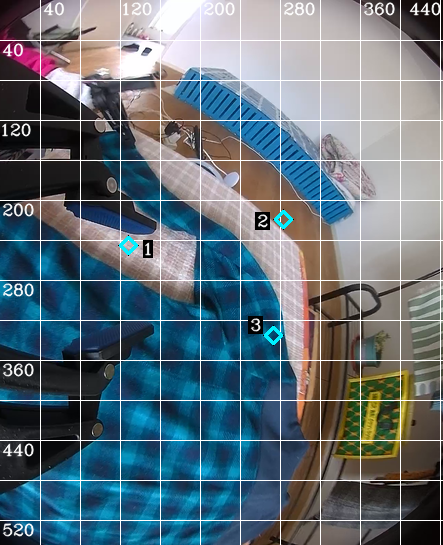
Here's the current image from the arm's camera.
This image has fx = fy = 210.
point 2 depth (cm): 119.3
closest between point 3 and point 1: point 1
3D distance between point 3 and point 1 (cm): 26.3
